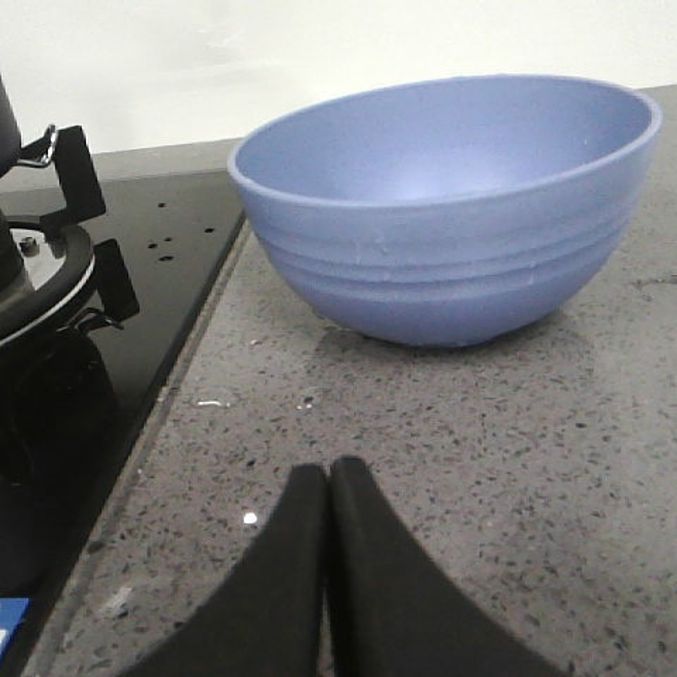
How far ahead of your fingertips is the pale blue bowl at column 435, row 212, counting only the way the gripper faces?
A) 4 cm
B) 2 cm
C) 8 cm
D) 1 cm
C
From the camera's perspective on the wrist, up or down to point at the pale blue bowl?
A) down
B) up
B
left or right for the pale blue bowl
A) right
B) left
A
